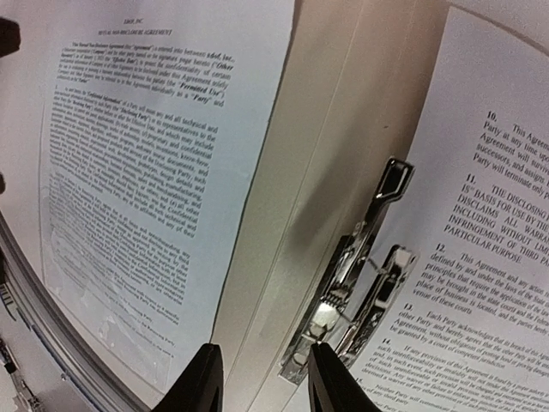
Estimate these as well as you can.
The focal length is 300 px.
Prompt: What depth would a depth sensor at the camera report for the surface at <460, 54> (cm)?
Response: It's roughly 8.7 centimetres from the lens.

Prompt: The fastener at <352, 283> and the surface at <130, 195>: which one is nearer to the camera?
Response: The fastener at <352, 283>, it seems.

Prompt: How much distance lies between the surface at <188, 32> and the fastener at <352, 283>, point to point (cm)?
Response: I get 14.5 centimetres.

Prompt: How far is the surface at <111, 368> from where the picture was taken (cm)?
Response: Roughly 23.3 centimetres from the viewpoint.

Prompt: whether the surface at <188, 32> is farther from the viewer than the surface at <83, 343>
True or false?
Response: false

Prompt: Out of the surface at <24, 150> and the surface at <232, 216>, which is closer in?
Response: The surface at <232, 216>, I think.

